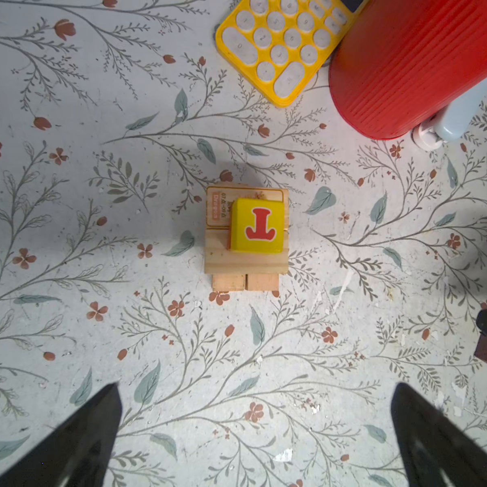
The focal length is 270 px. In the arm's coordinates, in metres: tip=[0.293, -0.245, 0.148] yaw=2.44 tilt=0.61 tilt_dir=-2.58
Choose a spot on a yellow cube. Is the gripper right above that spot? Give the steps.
Yellow cube: pixel (257, 225)
Spot straight below the gripper: (217, 328)
Offset right in the image ≈ 0.016 m
Offset up in the image ≈ 0.068 m
Image right, in the arm's axes = (cos(yaw), sin(yaw)) = (cos(2.44), sin(2.44)) = (-0.764, 0.645)
Image up, in the arm's axes = (-sin(yaw), cos(yaw)) = (-0.645, -0.764)
Move = offset right · image right + offset up · image up = 0.016 · (-0.764, 0.645) + 0.068 · (-0.645, -0.764) = (-0.056, -0.042) m
Goal = tip + move = (0.293, -0.245) + (-0.056, -0.042) = (0.237, -0.287) m
Distance to move = √((-0.056)² + (-0.042)²) = 0.070 m
Lined up (within 0.02 m)? 0.070 ≥ 0.02, so no
